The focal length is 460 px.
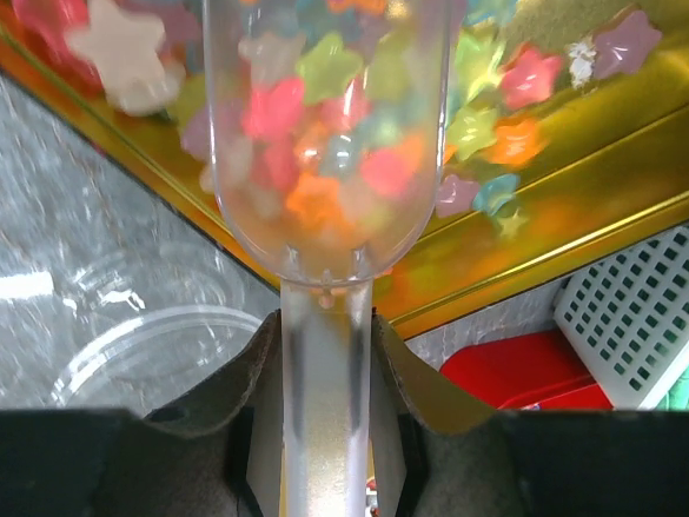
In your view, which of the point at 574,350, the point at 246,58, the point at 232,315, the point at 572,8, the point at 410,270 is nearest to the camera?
the point at 246,58

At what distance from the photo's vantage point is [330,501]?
128 mm

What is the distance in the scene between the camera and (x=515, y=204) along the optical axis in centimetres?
19.1

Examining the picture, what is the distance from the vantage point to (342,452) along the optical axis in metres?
0.128

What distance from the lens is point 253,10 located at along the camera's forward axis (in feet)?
0.355

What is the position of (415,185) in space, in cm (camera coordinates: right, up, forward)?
(1.9, 2.0, 12.4)

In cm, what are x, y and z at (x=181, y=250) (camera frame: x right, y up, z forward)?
(-6.9, 0.3, 19.3)

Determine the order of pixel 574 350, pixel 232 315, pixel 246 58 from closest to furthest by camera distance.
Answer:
pixel 246 58, pixel 232 315, pixel 574 350

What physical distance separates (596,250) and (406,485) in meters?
0.140

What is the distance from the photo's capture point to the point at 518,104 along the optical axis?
17.0cm

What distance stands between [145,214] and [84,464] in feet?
0.525

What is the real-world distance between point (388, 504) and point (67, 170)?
147 mm

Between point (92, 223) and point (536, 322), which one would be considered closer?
point (92, 223)

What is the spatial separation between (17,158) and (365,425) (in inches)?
5.48

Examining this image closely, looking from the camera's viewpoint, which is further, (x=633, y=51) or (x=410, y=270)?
(x=410, y=270)

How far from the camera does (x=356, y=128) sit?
0.118 metres

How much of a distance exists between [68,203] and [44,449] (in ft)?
0.505

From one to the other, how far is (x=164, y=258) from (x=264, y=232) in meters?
0.088

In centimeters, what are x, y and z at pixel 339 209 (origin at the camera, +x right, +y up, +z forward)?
(-0.1, 1.3, 12.2)

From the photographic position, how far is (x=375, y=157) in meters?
0.121

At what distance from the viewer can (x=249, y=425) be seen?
0.223ft

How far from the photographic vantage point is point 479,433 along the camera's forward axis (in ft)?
0.135
